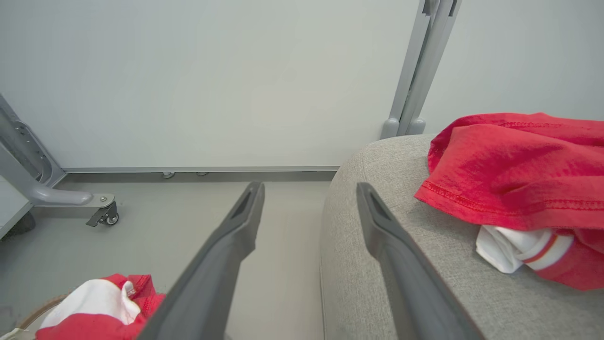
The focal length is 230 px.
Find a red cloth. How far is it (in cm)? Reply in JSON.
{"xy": [514, 160], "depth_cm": 16.1}
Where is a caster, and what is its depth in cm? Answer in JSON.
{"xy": [105, 216], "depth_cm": 57.4}
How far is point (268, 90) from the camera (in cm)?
53.4
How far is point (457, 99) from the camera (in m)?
0.56
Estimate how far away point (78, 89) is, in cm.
51.1
